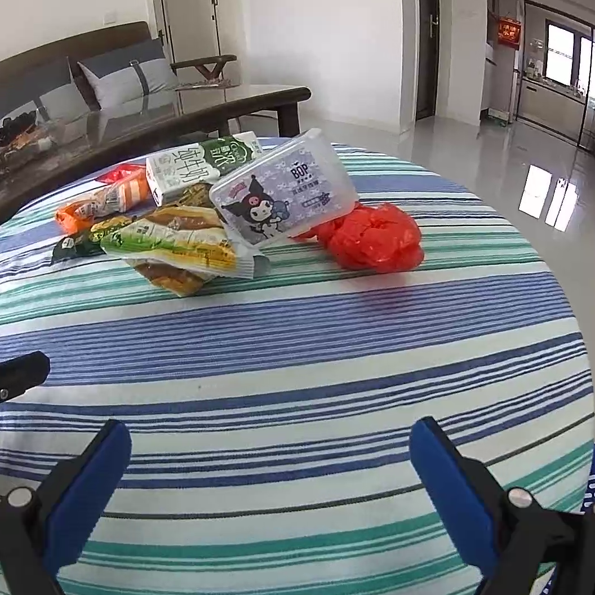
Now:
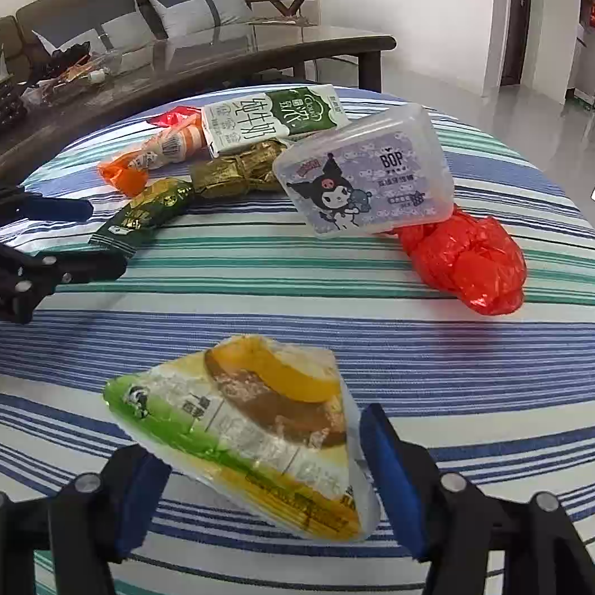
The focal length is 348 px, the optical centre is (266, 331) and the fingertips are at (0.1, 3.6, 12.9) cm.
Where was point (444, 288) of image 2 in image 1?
[358, 263]
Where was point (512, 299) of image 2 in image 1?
[412, 253]
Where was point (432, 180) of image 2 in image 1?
[334, 181]
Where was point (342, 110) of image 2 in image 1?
[262, 151]
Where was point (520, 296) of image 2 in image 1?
[420, 252]
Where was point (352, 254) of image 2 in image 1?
[282, 257]
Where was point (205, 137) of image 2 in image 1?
[149, 185]
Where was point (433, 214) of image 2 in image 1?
[339, 209]
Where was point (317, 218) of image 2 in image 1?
[248, 232]
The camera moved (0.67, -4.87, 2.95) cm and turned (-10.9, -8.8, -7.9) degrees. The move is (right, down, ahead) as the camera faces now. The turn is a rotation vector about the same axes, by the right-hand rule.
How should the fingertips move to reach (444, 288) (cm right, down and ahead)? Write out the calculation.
Match in image 1: (358, 263)
Lens distortion: noticeable, but triangulation still works here
With the camera's turn undone = (358, 263) rotated by (10.9, 8.8, 7.9) degrees = (440, 204)
Disparity in y = 204 - 288 = -84 px
Pixels from centre = 204 - 331 = -127 px
Depth = (focal length · move down - pixels from centre · move ahead) / disparity = (348 · (-4.87) - (-127) · 2.95) / (-84) = (-1694.76 - (-374.65)) / (-84) = -1320.11 / (-84) = 15.7 cm
Right of the camera ≈ 8.9 cm
Down from the camera ≈ -2.2 cm
Offset = (right, down, depth) - fingertips = (8.9, -2.2, 15.7) - (0.1, 3.6, 12.9) = (8.8, -5.8, 2.8) cm
If I closed now, would that point be between the fingertips? no
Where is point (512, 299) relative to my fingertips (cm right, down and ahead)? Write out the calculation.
Match in image 1: (412, 253)
Lens distortion: noticeable, but triangulation still works here
With the camera's turn undone = (412, 253) rotated by (10.9, 8.8, 7.9) degrees = (508, 198)
Disparity in y = 198 - 299 = -101 px
Pixels from centre = 198 - 331 = -133 px
Depth = (focal length · move down - pixels from centre · move ahead) / disparity = (348 · (-4.87) - (-133) · 2.95) / (-101) = (-1694.76 - (-392.35)) / (-101) = -1302.41 / (-101) = 12.9 cm
Right of the camera ≈ 11.2 cm
Down from the camera ≈ -1.5 cm
Offset = (right, down, depth) - fingertips = (11.2, -1.5, 12.9) - (0.1, 3.6, 12.9) = (11.1, -5.1, 0.0) cm
If I closed now, would that point be between the fingertips? no
